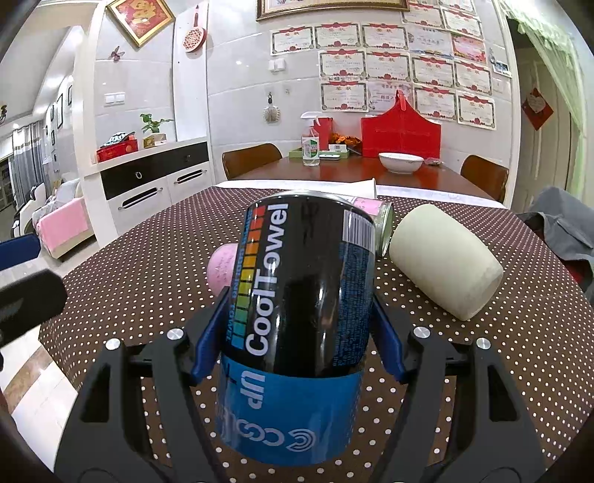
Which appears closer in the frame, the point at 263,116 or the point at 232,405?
the point at 232,405

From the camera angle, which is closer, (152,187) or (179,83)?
(152,187)

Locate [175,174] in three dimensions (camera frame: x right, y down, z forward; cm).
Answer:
(-78.1, -35.2, 128.0)

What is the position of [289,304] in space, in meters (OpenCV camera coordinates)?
(-0.003, 0.025, 0.073)

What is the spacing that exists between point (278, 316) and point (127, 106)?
5.780ft

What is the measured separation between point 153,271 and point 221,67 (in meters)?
1.611

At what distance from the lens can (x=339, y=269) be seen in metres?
0.079

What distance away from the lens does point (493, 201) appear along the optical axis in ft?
1.474

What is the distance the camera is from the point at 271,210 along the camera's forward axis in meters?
0.087

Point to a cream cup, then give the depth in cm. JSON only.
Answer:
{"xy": [446, 260], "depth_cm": 16.0}

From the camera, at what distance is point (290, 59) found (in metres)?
1.132

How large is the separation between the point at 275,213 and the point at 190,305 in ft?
0.587

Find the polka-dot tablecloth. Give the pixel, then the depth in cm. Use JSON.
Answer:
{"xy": [149, 275], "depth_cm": 25.1}

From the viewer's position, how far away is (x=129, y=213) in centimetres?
97.9

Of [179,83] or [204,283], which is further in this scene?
[179,83]

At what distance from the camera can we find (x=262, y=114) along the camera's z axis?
4.422 feet

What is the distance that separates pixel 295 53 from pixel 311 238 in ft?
4.897

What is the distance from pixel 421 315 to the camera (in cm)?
18.0

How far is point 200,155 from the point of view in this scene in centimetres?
148.1
